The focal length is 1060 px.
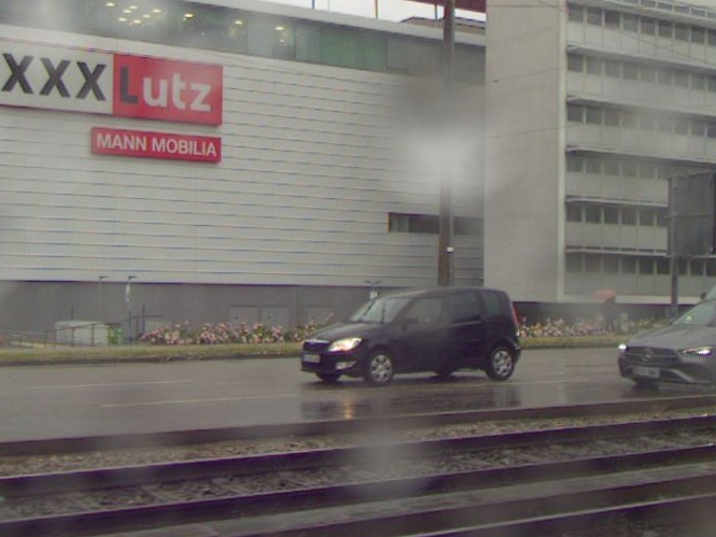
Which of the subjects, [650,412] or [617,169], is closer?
[650,412]

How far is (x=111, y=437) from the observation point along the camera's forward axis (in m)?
10.1

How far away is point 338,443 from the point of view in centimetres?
1099

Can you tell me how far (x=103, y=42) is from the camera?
75.0 m

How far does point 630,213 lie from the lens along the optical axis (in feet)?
267

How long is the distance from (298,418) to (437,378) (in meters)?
7.00

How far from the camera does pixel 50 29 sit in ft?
238

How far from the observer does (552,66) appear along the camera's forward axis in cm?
7684

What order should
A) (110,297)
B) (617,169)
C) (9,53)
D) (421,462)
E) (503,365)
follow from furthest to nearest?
(617,169), (110,297), (9,53), (503,365), (421,462)

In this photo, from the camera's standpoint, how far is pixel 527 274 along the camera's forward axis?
78.6m

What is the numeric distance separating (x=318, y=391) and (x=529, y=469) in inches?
254

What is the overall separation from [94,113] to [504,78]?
99.7 feet

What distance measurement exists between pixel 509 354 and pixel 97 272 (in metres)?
59.4

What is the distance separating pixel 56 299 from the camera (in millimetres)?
73062

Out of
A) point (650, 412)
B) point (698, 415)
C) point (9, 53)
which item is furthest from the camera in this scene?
point (9, 53)

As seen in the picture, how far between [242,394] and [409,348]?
3.85 m

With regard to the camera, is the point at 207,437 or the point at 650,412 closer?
the point at 207,437

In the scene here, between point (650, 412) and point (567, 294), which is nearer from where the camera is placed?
point (650, 412)

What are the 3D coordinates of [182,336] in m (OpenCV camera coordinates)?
(-5.32, 1.98, 31.54)

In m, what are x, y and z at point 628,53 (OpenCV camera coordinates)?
(19.43, -15.17, 81.01)

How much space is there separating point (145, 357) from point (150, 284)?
5247 cm

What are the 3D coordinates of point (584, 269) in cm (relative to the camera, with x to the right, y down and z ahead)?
(1578, 4, 7849)

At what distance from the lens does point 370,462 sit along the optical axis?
1010cm
